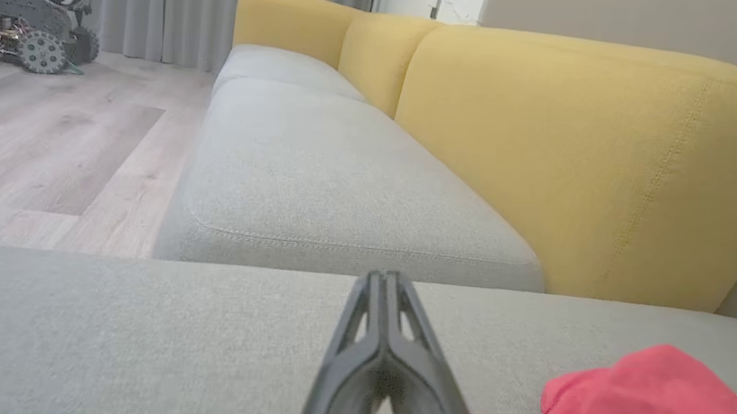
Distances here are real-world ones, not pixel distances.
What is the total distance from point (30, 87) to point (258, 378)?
2.32 metres

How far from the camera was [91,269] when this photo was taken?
344 mm

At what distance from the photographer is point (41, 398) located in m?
0.22

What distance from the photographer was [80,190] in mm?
1226

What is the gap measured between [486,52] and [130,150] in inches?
49.09

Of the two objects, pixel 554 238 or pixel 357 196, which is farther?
pixel 554 238

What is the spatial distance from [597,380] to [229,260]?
16.22 inches

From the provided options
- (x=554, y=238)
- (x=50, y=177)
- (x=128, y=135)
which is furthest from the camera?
(x=128, y=135)

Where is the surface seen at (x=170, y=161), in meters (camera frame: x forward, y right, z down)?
(1.581, -0.693, -0.156)

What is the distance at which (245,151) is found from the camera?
0.74 m

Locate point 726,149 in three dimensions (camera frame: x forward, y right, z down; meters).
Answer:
(0.584, 0.487, -0.080)

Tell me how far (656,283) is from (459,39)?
86.7 cm

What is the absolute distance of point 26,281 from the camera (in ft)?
1.02

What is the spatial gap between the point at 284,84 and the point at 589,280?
1.09 m

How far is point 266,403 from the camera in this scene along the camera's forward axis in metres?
0.25

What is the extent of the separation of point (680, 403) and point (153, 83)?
291.4 centimetres

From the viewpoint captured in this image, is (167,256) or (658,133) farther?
(658,133)

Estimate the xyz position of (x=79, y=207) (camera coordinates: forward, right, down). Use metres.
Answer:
(1.140, -0.738, 0.000)

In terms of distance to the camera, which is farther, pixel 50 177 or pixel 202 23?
pixel 202 23

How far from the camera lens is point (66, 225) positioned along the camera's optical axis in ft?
3.43

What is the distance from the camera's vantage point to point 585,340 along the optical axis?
391mm

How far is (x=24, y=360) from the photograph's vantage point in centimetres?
23.9

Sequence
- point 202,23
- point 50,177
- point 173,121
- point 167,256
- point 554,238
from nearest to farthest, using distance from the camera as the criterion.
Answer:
point 167,256, point 554,238, point 50,177, point 173,121, point 202,23
